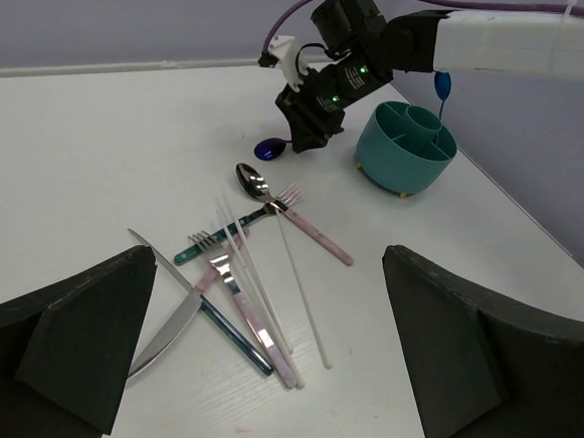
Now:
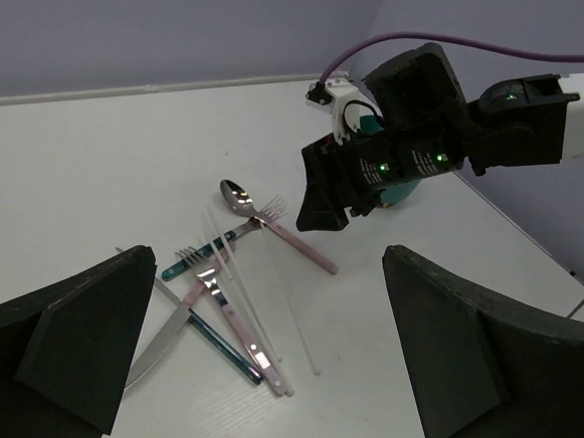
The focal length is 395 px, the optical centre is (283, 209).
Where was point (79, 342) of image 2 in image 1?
on the gripper
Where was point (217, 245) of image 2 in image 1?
[231, 231]
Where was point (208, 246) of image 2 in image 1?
[222, 231]
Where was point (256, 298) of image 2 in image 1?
[269, 287]
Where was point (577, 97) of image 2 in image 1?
moved
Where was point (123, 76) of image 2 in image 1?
[139, 51]
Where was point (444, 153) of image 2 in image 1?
moved
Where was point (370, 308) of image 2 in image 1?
[384, 302]
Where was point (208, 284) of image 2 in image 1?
[221, 272]
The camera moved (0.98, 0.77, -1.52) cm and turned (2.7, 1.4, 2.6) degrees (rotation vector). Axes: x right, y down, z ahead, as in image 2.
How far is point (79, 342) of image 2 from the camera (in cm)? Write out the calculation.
Same point in image 1: it moves with the camera, so can't triangulate
Depth by eye ≈ 9.8 cm
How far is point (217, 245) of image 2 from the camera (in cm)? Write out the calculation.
Same point in image 1: (231, 231)
Lens distortion: small
Without the rotation = (231, 231) rotated by (-2.7, -1.4, -2.6) degrees = (222, 252)
Parallax in y = 252 - 245 = 7 px, too small to triangulate
Depth by eye ≈ 51.2 cm
